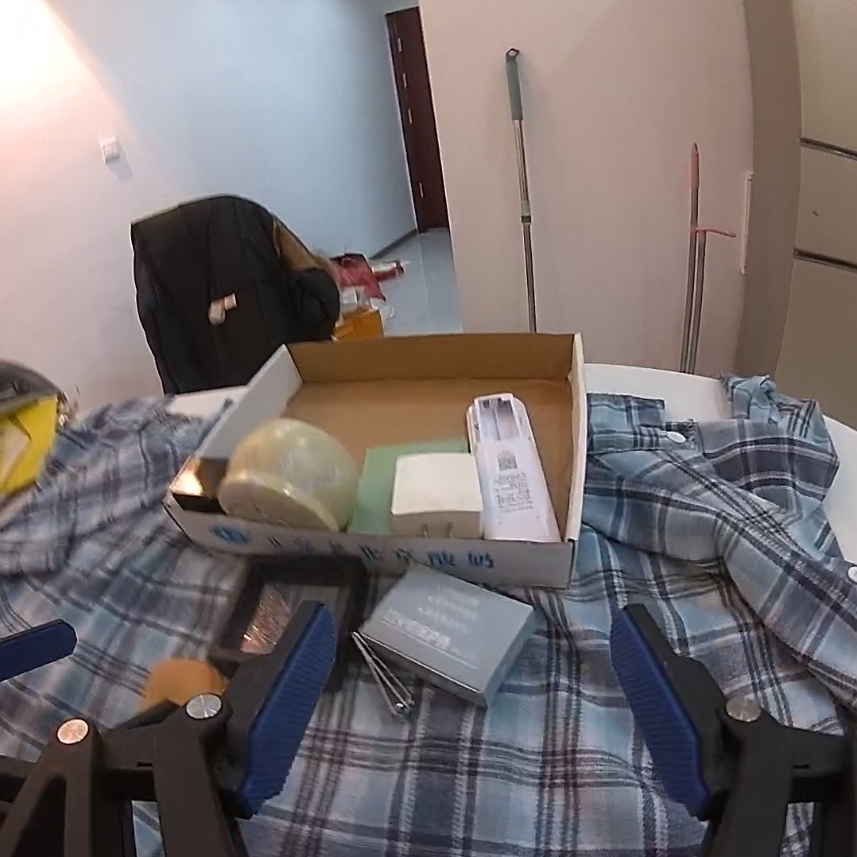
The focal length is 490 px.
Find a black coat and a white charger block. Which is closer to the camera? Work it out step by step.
Black coat: at (220, 297), depth ≈ 123.3 cm
White charger block: at (436, 498), depth ≈ 24.9 cm
Depths: 24.9 < 123.3
Answer: white charger block
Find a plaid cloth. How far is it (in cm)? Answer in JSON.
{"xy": [463, 843], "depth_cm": 14.8}
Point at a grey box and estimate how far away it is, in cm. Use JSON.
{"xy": [459, 634], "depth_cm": 20.3}
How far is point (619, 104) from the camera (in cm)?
102.7
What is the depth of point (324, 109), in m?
2.42
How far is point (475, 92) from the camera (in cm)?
111.3
